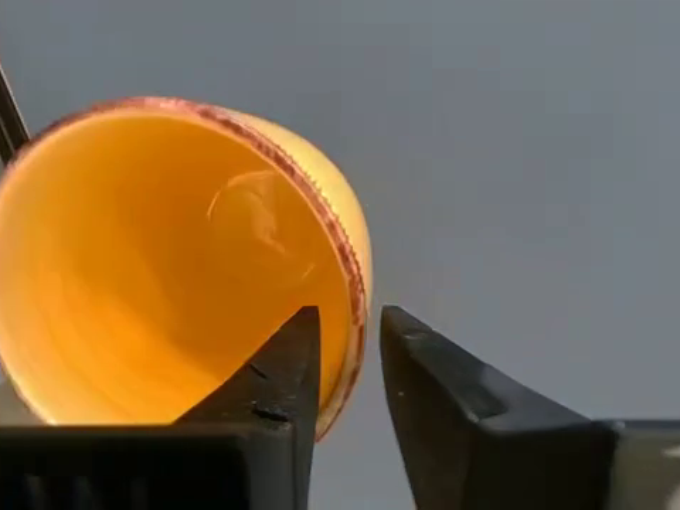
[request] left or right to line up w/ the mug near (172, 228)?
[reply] It's left for the mug near (172, 228).
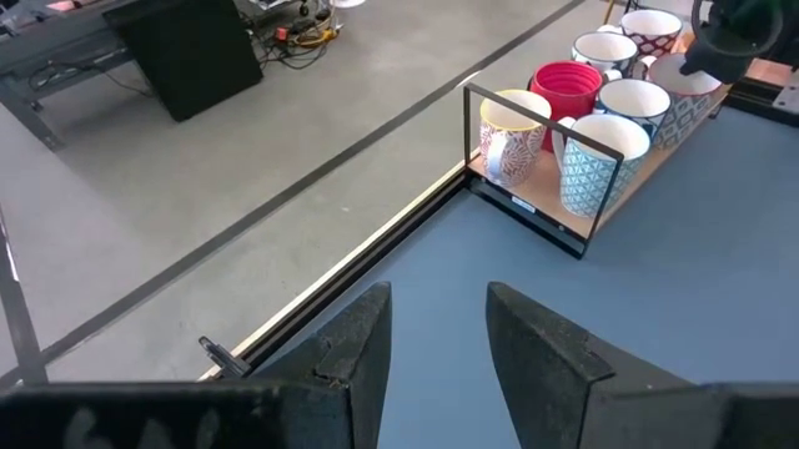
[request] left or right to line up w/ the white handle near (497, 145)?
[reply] It's right for the white handle near (497, 145).
